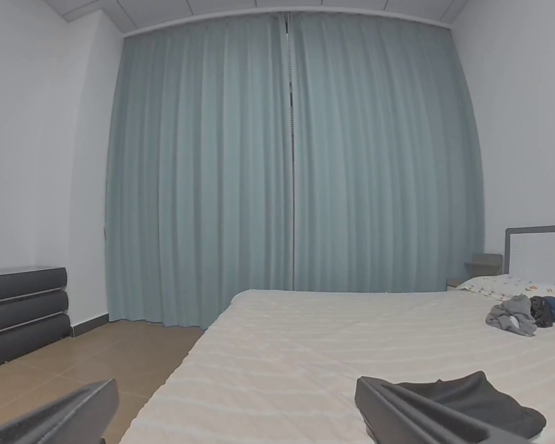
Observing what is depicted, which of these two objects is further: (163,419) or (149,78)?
(149,78)

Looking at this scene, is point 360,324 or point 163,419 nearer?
point 163,419

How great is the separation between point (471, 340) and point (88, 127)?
9.055 ft

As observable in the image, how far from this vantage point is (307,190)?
6.592 feet

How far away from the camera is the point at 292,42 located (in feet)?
7.05

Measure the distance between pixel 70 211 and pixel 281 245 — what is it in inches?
64.96

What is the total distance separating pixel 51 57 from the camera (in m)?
1.65

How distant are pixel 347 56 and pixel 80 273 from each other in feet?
9.52

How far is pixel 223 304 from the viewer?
1.95 meters

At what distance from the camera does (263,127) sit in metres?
2.06

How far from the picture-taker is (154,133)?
83.34 inches

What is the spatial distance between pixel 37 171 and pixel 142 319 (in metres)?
1.59

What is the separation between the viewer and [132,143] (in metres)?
2.11

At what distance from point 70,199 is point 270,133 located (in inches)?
64.61

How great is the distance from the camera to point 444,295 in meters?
1.50

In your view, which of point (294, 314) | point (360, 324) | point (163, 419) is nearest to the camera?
point (163, 419)

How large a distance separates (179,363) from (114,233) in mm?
1342

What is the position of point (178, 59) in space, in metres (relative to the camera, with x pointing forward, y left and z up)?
(2.182, 0.882, 1.570)

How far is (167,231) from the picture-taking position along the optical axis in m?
2.02

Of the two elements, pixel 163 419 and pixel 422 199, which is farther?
pixel 422 199

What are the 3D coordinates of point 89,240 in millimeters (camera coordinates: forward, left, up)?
(1824, 1552, -118)

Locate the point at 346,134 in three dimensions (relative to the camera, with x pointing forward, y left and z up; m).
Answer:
(2.052, -0.550, 0.699)

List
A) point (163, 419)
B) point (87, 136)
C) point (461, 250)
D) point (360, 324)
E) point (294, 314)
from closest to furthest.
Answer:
point (163, 419)
point (360, 324)
point (294, 314)
point (87, 136)
point (461, 250)
